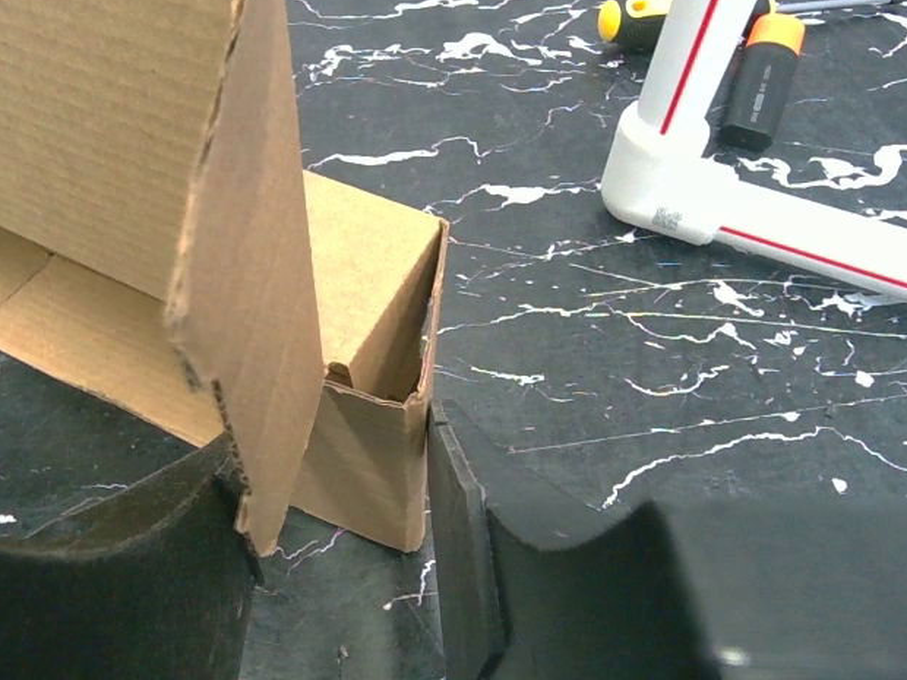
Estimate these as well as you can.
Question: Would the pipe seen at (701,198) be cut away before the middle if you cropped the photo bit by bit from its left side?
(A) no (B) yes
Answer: A

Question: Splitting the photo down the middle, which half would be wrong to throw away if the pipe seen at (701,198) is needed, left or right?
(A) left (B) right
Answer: B

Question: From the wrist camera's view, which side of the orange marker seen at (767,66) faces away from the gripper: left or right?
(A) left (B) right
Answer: B

